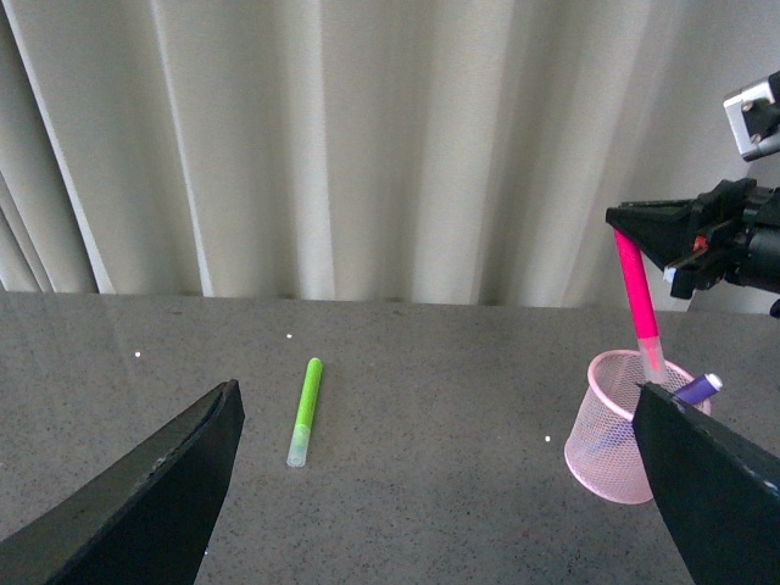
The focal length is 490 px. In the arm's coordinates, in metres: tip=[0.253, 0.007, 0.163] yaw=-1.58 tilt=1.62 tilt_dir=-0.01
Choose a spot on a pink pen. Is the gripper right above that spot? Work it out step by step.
Pink pen: pixel (638, 291)
Spot straight below the gripper: below the picture
Gap right in the picture: about 0.171 m
Gap up in the picture: about 0.227 m
Picture right, in the arm's axes = (cos(yaw), sin(yaw)) = (cos(-1.58), sin(-1.58)) = (-0.009, -1.000)
Picture up, in the arm's axes = (-sin(yaw), cos(yaw)) = (1.000, -0.009)
Move = gap right * picture right + gap up * picture up = 0.171 * (-0.009, -1.000) + 0.227 * (1.000, -0.009) = (0.225, -0.173) m
Target = tip + move = (0.253, 0.007) + (0.225, -0.173) = (0.478, -0.166) m
Length of the move = sqrt(0.225^2 + (-0.173)^2) = 0.284 m
Lined up (within 0.02 m)? 0.284 >= 0.02, so no
